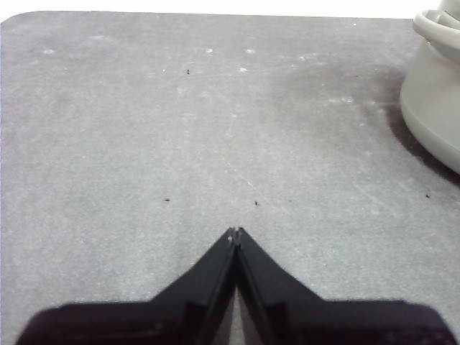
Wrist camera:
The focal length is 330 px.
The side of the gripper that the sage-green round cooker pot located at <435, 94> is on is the right.
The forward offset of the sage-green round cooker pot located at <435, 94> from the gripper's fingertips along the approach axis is 182 millimetres.
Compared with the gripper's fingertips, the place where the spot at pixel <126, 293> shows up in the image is lower.
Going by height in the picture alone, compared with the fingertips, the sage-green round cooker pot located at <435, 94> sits higher.
